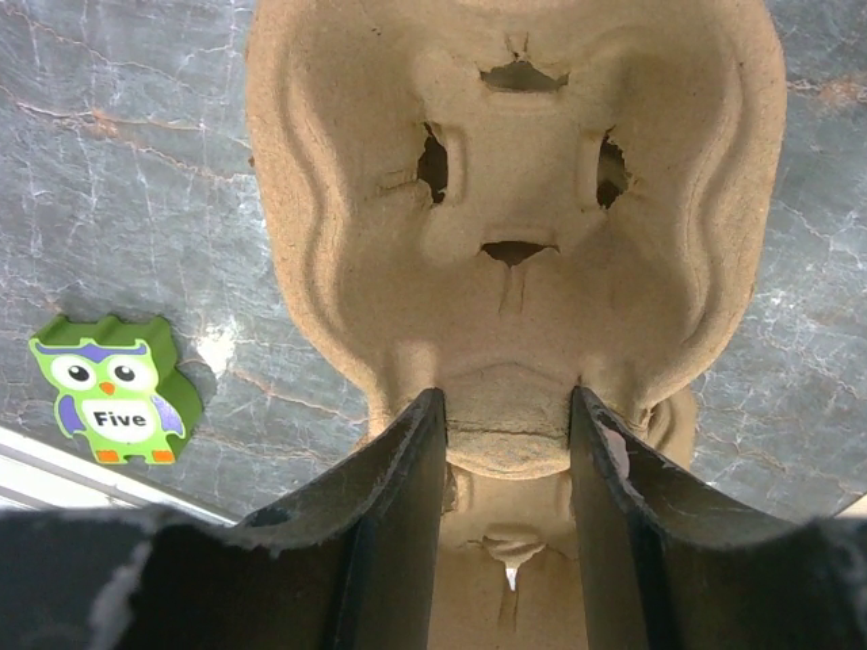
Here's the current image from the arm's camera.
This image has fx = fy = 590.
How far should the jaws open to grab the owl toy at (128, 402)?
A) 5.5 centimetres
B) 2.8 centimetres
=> A
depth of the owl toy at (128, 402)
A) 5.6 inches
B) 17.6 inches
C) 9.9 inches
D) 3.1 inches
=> C
